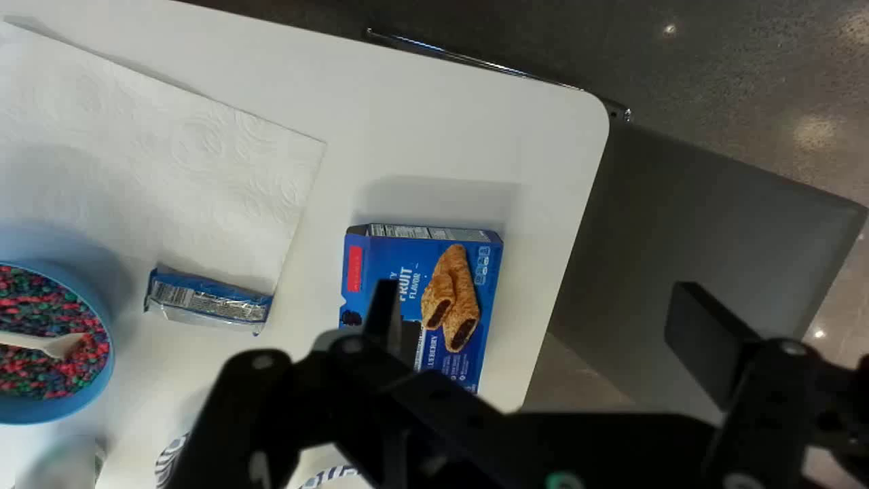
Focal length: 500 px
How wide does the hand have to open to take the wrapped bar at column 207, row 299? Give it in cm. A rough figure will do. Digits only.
5
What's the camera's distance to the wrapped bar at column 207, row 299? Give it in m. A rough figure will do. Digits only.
0.52
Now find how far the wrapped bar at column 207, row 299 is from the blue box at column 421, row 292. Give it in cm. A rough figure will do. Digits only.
22
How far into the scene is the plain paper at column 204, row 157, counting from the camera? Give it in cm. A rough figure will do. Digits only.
48
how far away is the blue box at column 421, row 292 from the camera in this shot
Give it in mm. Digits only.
535
